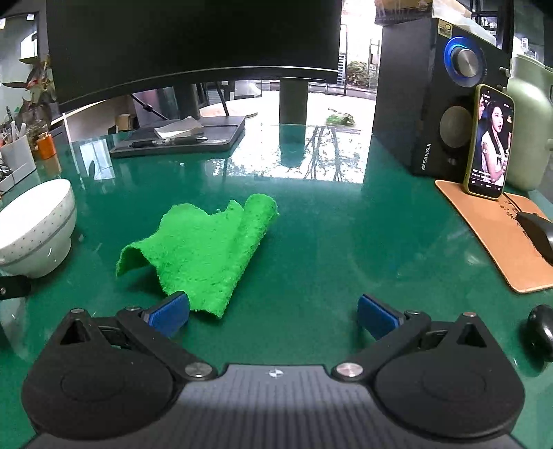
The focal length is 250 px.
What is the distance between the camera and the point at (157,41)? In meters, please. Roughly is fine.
0.28
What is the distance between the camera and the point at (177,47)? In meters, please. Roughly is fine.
0.29
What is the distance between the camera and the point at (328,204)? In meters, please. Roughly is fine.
0.25
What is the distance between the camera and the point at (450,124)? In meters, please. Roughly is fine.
0.26
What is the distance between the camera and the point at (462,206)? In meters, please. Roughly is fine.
0.25
